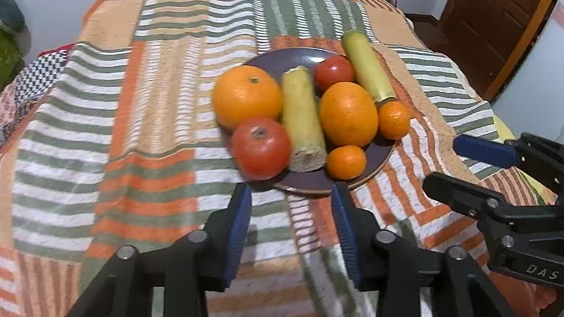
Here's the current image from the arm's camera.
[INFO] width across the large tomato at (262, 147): 4.3 centimeters
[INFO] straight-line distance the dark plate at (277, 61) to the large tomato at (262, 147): 15.2 centimeters
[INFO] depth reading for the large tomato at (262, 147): 17.8 centimeters
